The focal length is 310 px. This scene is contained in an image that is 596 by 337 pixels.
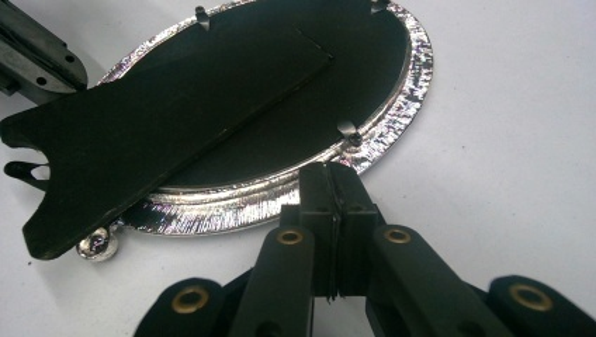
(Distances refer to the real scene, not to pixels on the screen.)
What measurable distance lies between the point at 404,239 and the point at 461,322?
22 millimetres

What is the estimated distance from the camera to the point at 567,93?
141 mm

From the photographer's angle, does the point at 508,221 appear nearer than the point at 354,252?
No

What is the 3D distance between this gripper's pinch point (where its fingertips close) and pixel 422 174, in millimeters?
41

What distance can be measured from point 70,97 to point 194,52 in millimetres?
51

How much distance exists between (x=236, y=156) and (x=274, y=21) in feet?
0.289

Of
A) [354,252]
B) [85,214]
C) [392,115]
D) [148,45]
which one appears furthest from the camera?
[148,45]

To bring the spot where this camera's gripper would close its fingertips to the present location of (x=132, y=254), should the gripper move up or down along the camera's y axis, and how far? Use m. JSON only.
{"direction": "down", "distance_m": 0.024}

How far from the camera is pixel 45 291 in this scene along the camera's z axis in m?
0.100

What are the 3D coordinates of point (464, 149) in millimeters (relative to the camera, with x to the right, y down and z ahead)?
(69, -8, 126)

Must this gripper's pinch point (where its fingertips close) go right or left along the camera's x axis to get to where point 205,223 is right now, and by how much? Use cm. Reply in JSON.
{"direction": "left", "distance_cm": 3.6}

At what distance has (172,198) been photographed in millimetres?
93

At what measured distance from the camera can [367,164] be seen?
10.1cm

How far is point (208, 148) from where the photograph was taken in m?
0.098

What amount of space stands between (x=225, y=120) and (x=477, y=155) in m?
0.101

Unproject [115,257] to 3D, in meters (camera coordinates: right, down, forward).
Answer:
(-0.063, 0.031, 0.106)

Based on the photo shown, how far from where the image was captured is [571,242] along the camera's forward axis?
10.5 cm

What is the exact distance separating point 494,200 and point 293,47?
0.102 metres

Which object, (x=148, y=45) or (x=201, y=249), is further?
(x=148, y=45)

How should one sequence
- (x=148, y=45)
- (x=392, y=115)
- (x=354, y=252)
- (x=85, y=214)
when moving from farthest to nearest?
(x=148, y=45)
(x=392, y=115)
(x=85, y=214)
(x=354, y=252)

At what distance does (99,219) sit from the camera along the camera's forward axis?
0.094 meters

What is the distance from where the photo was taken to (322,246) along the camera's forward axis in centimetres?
7.1

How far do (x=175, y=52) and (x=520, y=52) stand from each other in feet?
0.561

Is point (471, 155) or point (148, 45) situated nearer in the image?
point (471, 155)

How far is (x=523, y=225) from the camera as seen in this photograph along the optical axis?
0.357 ft

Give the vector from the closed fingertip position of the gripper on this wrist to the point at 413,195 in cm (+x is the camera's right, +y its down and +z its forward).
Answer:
(3.5, 0.4, 0.3)

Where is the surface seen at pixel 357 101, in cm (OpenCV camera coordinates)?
(2.2, -2.5, 11.3)
